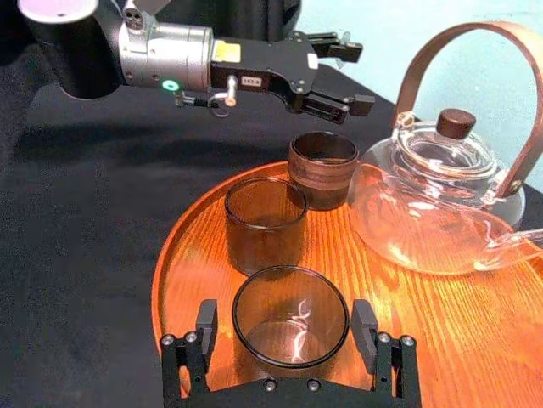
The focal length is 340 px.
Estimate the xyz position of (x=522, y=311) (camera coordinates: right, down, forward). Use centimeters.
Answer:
(19.6, 8.1, 26.1)

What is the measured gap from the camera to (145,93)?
23.91 inches

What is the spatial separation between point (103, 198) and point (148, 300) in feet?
0.511

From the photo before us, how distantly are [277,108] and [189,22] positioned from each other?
48.2cm

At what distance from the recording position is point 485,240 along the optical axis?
0.822 ft

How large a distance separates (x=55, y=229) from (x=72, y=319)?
0.114m

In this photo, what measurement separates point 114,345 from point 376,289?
203 mm

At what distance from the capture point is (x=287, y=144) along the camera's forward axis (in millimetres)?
470

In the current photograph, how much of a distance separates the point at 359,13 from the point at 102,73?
567mm

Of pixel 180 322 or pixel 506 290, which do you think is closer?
pixel 180 322

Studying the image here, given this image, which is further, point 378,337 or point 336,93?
point 336,93

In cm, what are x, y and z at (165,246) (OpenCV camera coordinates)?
(-9.3, 3.2, 28.6)

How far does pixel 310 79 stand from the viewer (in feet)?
0.987

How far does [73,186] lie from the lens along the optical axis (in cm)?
37.6

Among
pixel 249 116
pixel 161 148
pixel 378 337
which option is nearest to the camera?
pixel 378 337

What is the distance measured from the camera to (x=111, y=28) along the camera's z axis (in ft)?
0.903

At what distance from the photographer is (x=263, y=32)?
91.5 centimetres

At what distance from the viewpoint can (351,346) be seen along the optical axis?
0.235 m

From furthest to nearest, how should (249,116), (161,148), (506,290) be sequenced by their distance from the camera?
(249,116) > (161,148) > (506,290)

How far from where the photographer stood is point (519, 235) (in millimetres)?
236

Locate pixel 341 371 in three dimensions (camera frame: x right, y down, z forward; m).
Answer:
(0.045, 0.108, 0.221)

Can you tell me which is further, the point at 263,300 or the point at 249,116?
the point at 249,116

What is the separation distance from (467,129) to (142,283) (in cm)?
28.4
